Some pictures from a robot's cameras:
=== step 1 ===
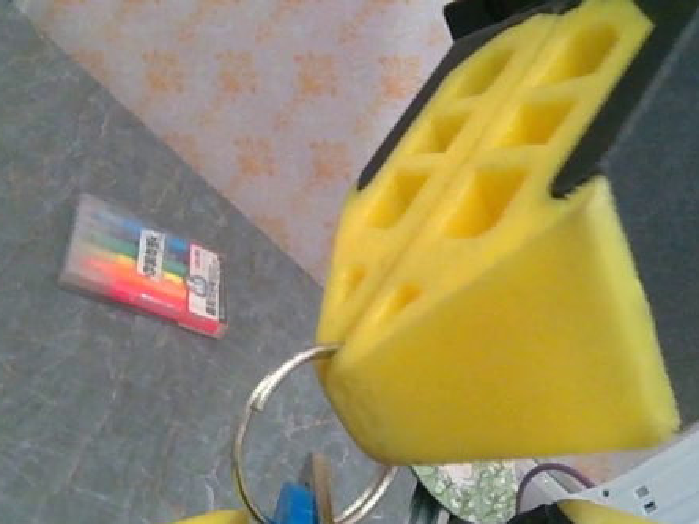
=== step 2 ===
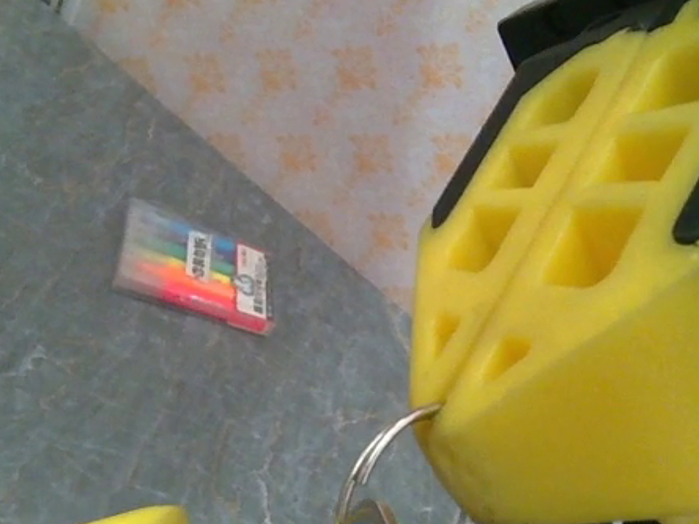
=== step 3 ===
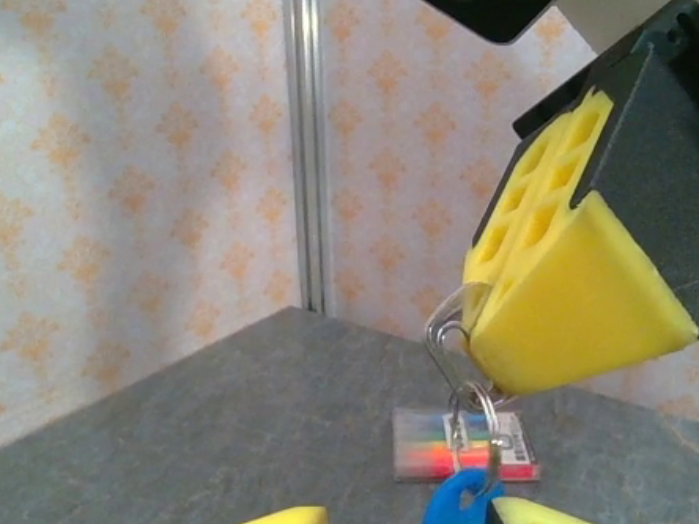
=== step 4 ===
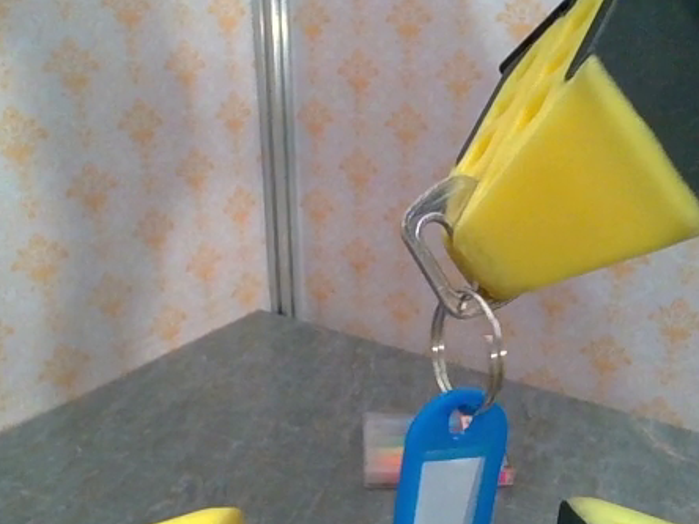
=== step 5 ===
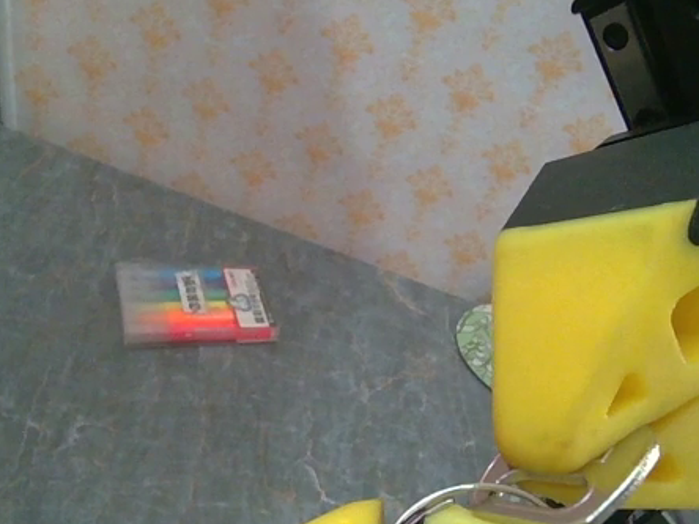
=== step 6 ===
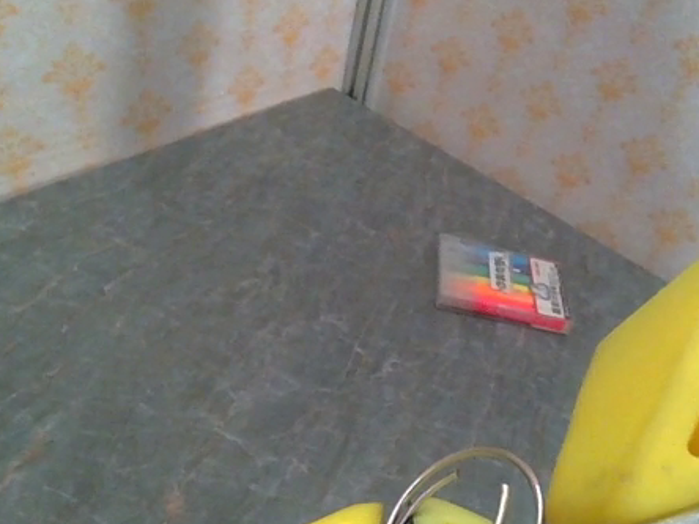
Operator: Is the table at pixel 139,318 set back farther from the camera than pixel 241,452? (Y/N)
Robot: Y
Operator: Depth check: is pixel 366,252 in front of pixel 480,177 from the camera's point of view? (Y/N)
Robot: Y
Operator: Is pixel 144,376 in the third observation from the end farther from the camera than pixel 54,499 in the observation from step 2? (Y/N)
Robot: Y
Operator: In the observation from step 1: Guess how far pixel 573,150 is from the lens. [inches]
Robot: Approx. 2.6 in
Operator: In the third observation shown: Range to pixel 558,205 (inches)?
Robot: Approx. 4.7 in
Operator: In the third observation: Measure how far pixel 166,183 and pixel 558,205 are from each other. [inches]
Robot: Approx. 27.3 in
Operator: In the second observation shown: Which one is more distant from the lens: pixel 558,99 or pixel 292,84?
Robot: Pixel 292,84
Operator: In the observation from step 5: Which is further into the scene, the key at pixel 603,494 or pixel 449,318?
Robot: Pixel 449,318
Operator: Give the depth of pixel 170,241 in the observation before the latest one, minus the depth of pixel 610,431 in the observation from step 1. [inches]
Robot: 24.2 in
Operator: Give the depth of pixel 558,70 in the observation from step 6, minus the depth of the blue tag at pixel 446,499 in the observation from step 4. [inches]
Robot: 25.3 in
